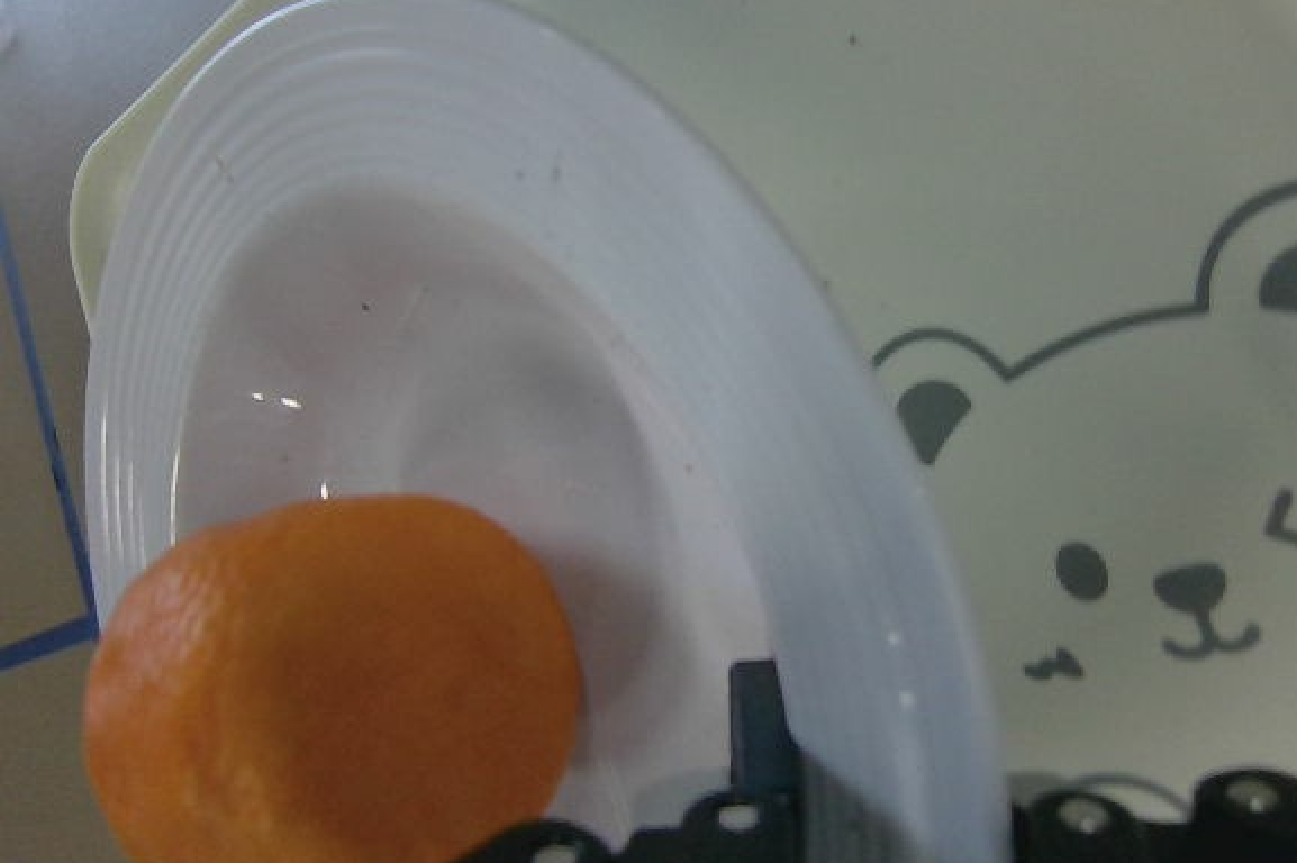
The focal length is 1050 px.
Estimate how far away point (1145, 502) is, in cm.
18.3
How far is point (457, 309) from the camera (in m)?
0.17
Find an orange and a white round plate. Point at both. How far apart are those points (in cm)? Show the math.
Orange: pixel (338, 688), depth ≈ 14.5 cm
White round plate: pixel (565, 196), depth ≈ 13.3 cm
Difference across the image ≈ 7.4 cm
Depth difference = 14.5 - 13.3 = 1.2 cm
Total distance = √(difference across the image² + depth difference²) = √(7.4² + 1.2²) = 7.5 cm
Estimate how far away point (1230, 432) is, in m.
0.17
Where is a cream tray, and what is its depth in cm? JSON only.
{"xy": [1080, 108], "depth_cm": 18.3}
